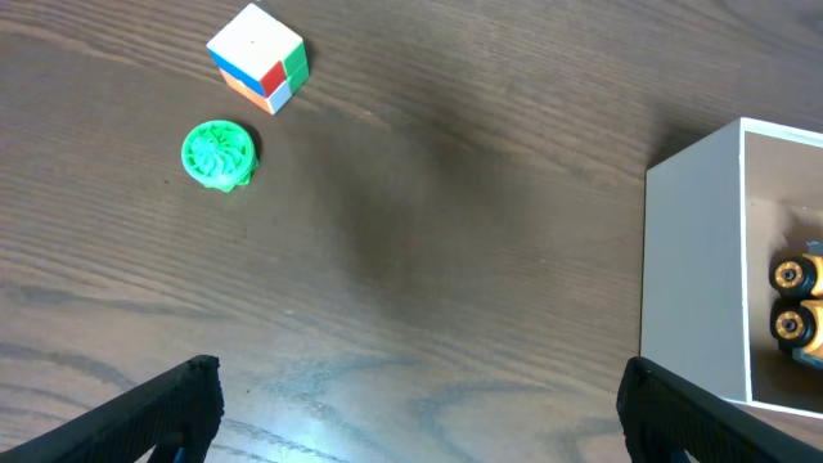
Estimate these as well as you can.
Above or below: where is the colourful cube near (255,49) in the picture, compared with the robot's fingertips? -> Above.
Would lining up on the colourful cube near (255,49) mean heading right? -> Nope.
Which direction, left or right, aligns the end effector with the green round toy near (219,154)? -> Left.
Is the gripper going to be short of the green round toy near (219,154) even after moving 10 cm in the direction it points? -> Yep.
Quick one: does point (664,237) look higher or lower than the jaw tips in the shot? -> Higher.
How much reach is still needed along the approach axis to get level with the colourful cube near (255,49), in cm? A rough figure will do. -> 26 cm.
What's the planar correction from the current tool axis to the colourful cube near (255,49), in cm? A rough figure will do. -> Left 12 cm, up 6 cm.
